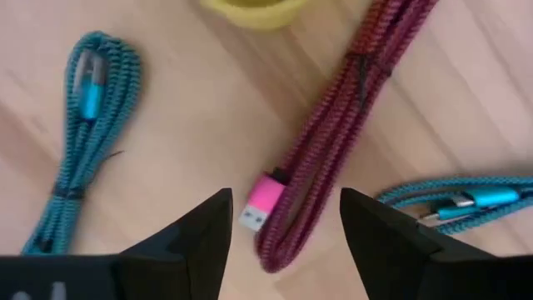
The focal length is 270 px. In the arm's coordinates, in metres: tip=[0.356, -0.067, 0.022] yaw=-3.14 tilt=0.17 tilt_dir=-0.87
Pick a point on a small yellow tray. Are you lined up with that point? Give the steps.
Small yellow tray: pixel (269, 19)
Spot straight below the gripper: (290, 185)
Offset right in the picture ≈ -0.011 m
Offset up in the picture ≈ 0.071 m
Picture right, in the arm's axes = (cos(yaw), sin(yaw)) = (cos(-3.14), sin(-3.14)) = (-1.000, -0.002)
Picture up, in the arm's axes = (-sin(yaw), cos(yaw)) = (0.002, -1.000)
Move = offset right × picture right + offset up × picture up = -0.011 × (-1.000, -0.002) + 0.071 × (0.002, -1.000) = (0.011, -0.071) m
Target = tip + move = (0.356, -0.067) + (0.011, -0.071) = (0.367, -0.138) m
Length of the move = √(0.011² + (-0.071)²) = 0.072 m
Lined up (within 0.02 m)? 0.072 ≥ 0.02, so no
